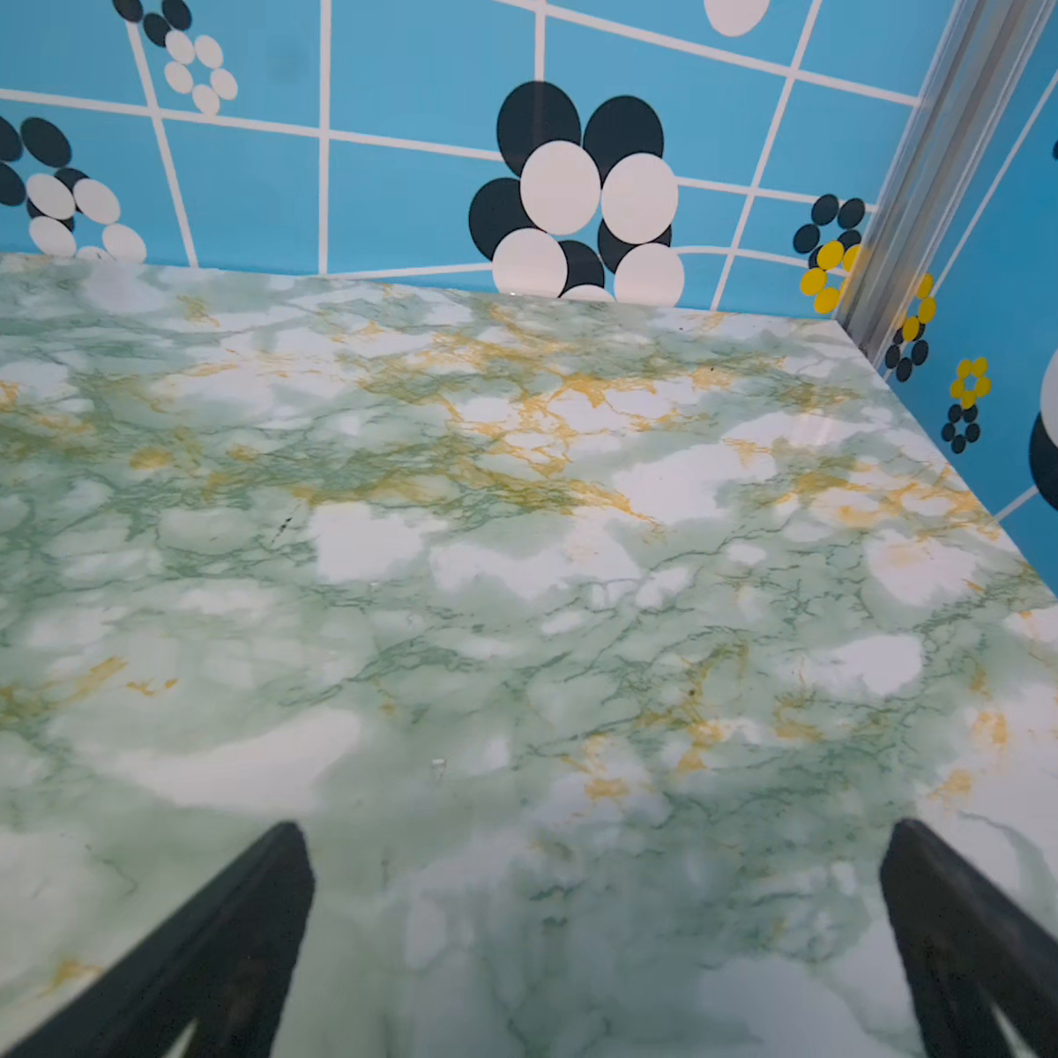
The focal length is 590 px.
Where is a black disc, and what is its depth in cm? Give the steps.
Location: (540, 115)
Endpoints: (497, 142), (570, 101)
Apparent span = sqrt((570 - 497)^2 + (142 - 101)^2) = 84 px
True span: about 5.1 cm
Depth = focal length * true span / apparent span = 590 * 5.1 / 84 = 35.8 cm
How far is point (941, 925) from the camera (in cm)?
7.6
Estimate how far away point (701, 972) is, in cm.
15.4
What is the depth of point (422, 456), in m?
0.276
